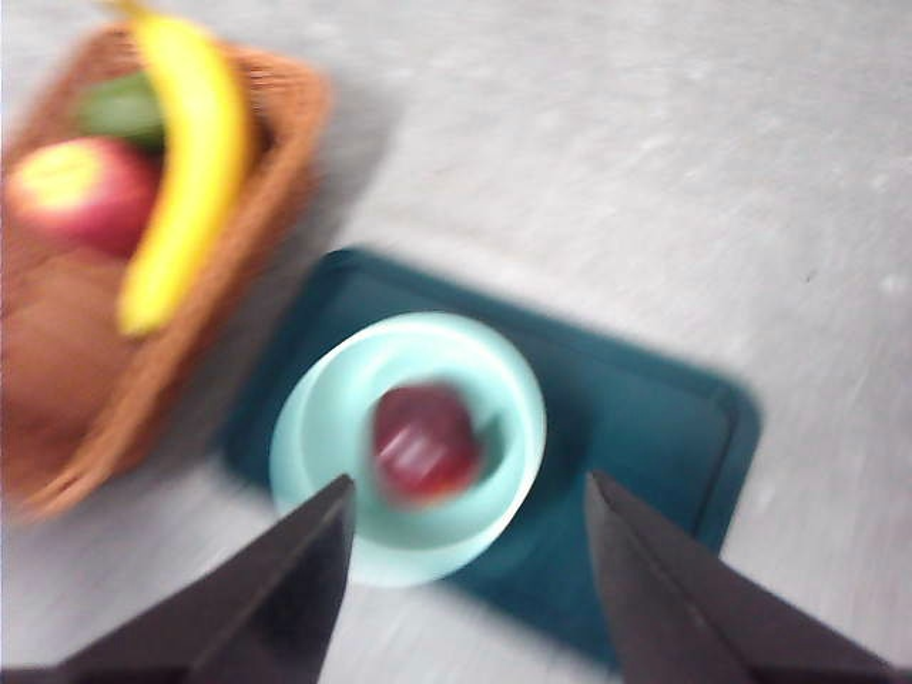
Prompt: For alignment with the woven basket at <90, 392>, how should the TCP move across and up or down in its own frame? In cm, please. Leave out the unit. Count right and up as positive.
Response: (-22.6, -9.7)

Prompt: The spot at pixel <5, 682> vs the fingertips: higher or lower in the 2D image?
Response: lower

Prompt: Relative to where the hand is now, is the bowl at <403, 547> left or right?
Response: left

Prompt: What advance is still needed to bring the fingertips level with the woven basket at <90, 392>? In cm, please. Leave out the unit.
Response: 24.6

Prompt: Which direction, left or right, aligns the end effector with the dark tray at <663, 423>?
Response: right

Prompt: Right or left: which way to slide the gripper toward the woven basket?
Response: left

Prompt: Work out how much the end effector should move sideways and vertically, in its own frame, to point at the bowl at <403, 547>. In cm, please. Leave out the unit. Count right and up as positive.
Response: (-2.9, -11.8)

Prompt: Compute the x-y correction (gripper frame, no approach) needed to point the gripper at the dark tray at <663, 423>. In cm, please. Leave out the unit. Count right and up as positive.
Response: (9.9, -8.7)

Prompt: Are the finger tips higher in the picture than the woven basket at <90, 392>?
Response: no

